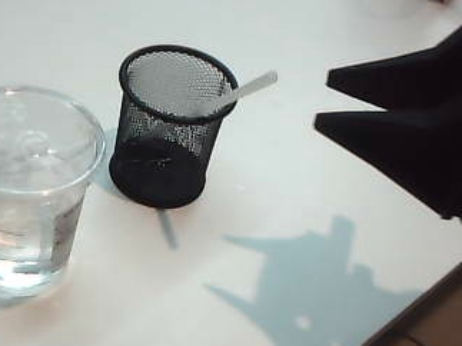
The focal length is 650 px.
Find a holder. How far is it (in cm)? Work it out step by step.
Pixel: (165, 135)
Edge pixels: (133, 200), (193, 48)
Apparent size = sqrt((193 - 133)**2 + (200 - 48)**2) = 163 px
Actual size ~ 12.8 cm
Distance = focal length * actual size / apparent size = 650 * 12.8 / 163 = 51.0 cm
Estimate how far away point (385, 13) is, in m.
0.80
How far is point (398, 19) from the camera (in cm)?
79.9
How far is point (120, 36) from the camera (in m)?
0.68
